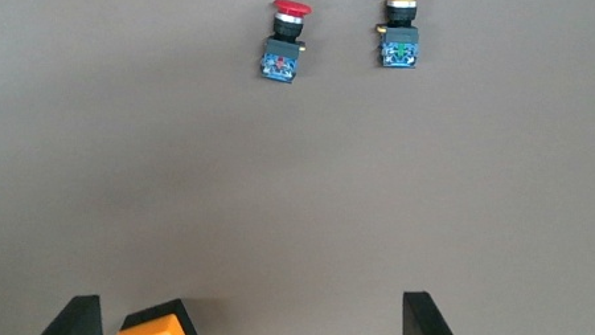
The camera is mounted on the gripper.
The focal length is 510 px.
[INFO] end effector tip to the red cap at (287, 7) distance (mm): 365
